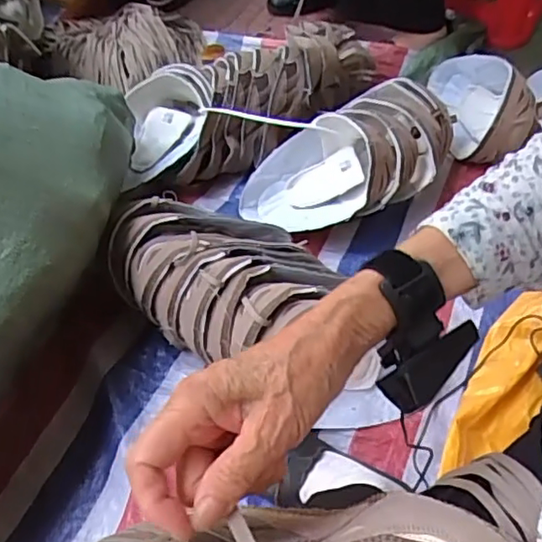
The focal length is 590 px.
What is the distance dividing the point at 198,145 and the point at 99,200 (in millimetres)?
268

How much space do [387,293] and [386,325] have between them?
0.061ft

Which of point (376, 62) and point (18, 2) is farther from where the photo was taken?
point (376, 62)

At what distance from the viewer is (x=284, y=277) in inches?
30.94

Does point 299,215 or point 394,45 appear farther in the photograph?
point 394,45

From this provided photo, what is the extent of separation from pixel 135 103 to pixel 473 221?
0.852 metres

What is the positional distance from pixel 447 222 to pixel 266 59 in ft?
2.580

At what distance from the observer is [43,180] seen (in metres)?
0.721

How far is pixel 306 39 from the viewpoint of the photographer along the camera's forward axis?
1.013 m

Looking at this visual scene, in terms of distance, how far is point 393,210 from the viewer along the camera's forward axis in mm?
968

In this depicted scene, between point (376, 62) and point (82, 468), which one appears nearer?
point (82, 468)

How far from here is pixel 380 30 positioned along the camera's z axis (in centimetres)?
123.2

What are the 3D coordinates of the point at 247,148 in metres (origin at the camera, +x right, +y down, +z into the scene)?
(-0.040, -0.215, 1.044)

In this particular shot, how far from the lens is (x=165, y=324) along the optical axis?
0.810 meters

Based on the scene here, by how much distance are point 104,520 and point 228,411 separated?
518 mm

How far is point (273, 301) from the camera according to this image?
73.2cm

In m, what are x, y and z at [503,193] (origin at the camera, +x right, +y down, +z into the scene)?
(0.141, -0.047, 0.356)

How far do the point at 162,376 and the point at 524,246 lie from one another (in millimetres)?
608

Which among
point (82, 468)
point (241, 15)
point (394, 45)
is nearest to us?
point (82, 468)

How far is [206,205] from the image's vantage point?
102.4 centimetres

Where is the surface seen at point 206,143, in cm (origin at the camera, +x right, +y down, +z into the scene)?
(-11.0, -21.7, 101.6)

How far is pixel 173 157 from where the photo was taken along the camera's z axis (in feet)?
3.285

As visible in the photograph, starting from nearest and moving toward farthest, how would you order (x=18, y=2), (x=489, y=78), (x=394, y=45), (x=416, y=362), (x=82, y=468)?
(x=416, y=362) → (x=82, y=468) → (x=18, y=2) → (x=489, y=78) → (x=394, y=45)
